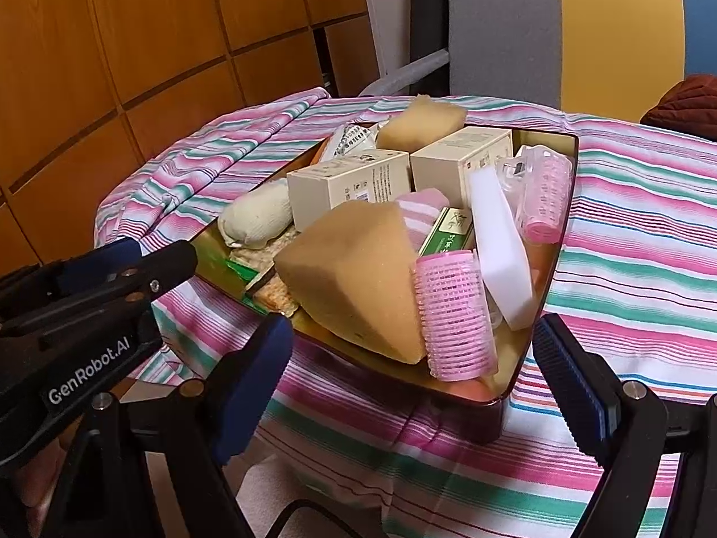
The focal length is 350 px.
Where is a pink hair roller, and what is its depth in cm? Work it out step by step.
Pixel: (456, 311)
Endpoints: (420, 322), (488, 310)
Apparent span = √((488 − 420)² + (322 − 310)²) = 69 px
Actual span ≈ 3.4 cm
Distance = focal length × actual span ÷ apparent span = 350 × 3.4 ÷ 69 = 17.2 cm
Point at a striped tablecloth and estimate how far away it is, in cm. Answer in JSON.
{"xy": [697, 251], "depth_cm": 22.6}
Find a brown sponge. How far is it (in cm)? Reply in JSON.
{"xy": [350, 269], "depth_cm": 15.6}
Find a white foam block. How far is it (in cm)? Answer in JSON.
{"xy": [498, 240], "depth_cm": 18.0}
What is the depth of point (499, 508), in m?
0.12
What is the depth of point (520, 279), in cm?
16.8
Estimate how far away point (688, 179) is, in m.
0.31
